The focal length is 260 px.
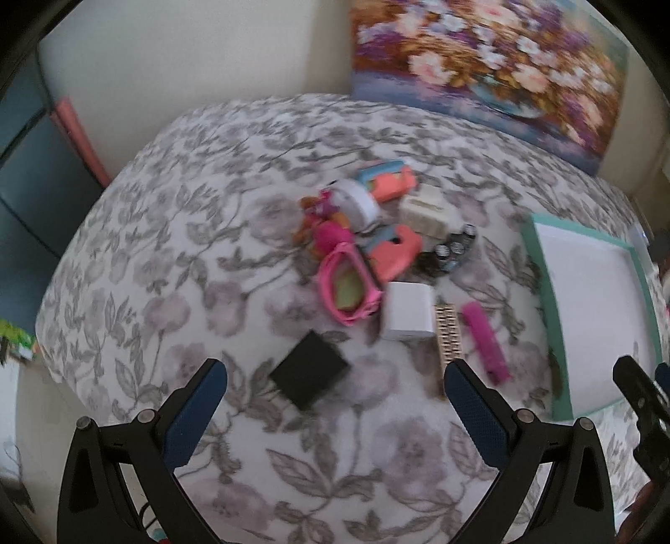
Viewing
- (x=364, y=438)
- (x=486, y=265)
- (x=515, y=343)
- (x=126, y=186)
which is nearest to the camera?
(x=364, y=438)

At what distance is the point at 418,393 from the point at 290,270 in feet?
0.528

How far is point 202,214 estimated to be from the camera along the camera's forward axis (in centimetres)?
29.4

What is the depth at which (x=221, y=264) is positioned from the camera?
0.837 feet

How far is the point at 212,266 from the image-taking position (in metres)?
0.255

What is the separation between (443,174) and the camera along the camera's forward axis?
0.298 metres

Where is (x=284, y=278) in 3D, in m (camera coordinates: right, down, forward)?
(-0.047, -0.009, 0.242)

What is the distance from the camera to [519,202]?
27.2 centimetres

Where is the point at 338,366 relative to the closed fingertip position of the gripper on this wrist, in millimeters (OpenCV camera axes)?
(4, 21, 44)

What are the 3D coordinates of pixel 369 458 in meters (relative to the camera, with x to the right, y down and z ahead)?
(0.028, 0.132, 0.166)

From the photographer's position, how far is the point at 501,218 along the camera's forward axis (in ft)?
0.854

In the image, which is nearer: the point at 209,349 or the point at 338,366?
the point at 338,366

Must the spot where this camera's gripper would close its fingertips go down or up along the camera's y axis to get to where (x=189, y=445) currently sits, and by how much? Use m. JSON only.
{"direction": "down", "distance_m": 0.020}

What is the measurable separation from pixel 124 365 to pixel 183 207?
22.5cm

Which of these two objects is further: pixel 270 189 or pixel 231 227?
pixel 270 189

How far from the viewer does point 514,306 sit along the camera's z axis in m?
0.212

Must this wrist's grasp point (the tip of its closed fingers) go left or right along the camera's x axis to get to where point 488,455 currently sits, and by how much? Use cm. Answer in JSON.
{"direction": "right", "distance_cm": 5.3}

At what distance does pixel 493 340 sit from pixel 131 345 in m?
0.370

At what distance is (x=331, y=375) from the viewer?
0.567ft

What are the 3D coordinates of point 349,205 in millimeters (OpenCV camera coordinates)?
(15, -78, 235)

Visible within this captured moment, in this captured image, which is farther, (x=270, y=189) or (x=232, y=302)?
(x=270, y=189)

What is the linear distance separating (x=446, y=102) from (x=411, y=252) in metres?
0.382

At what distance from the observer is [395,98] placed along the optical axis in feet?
1.293

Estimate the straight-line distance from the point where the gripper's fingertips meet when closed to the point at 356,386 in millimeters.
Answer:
79

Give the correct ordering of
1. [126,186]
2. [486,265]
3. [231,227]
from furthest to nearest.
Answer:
[126,186]
[231,227]
[486,265]

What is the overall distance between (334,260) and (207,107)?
63.0cm

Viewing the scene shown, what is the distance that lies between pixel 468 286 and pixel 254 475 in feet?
0.845
